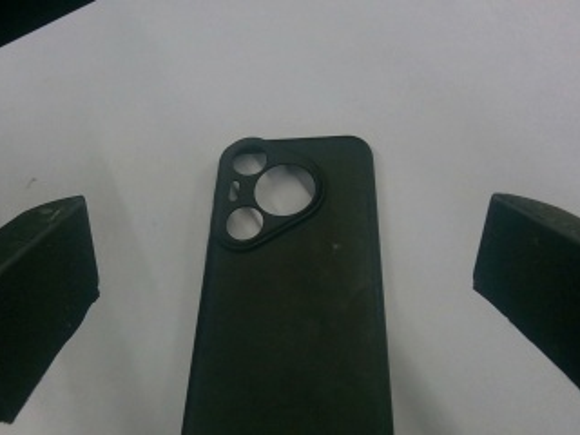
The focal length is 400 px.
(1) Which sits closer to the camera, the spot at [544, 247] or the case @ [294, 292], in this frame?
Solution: the spot at [544, 247]
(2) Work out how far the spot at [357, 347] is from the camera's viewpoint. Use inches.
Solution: roughly 6.0in
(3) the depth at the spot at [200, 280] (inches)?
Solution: roughly 7.2in
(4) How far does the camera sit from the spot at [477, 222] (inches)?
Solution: roughly 7.2in
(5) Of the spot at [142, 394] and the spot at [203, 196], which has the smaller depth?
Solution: the spot at [142, 394]
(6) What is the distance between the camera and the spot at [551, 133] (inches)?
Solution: roughly 8.0in
